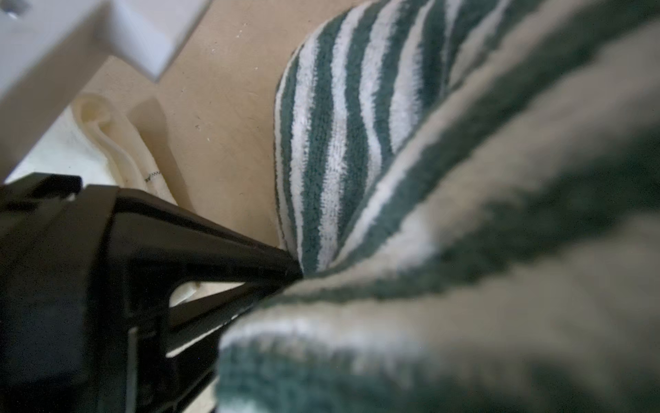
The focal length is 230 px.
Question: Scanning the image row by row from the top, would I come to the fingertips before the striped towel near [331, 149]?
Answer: no

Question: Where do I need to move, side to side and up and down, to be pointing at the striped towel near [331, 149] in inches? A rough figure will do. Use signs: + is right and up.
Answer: 0, 3

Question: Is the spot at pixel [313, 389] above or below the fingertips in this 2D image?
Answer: below

